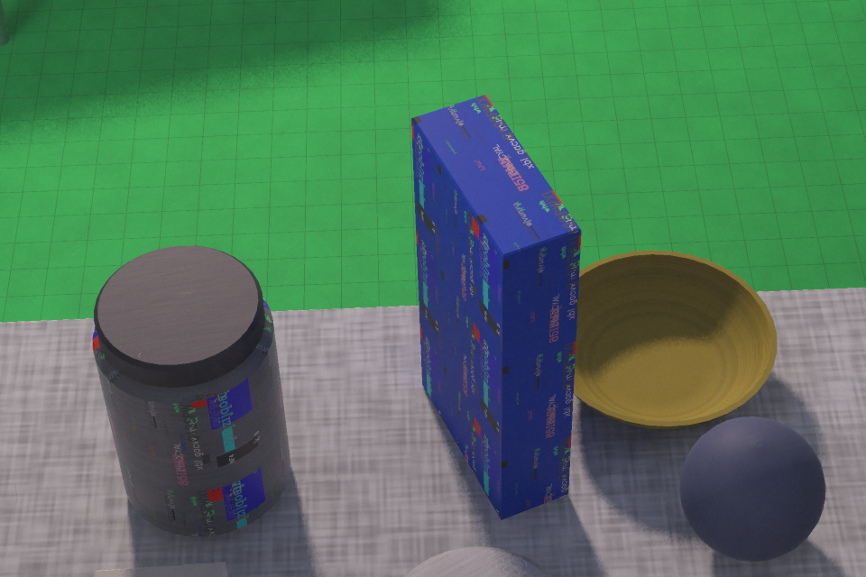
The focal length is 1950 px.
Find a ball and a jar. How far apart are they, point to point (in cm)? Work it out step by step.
Ball: at (752, 489), depth ≈ 86.9 cm
Jar: at (192, 389), depth ≈ 85.0 cm
Difference across the image ≈ 25.1 cm
Depth difference = 86.9 - 85.0 = 1.9 cm
Distance = sqrt(difference across the image^2 + depth difference^2) = sqrt(25.1^2 + 1.9^2) = 25.2 cm
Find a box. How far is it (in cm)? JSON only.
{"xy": [496, 302], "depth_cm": 82.5}
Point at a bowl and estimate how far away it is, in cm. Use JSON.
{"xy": [668, 340], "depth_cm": 100.2}
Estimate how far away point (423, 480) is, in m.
0.95
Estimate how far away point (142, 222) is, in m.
1.99
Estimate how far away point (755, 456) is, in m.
0.87
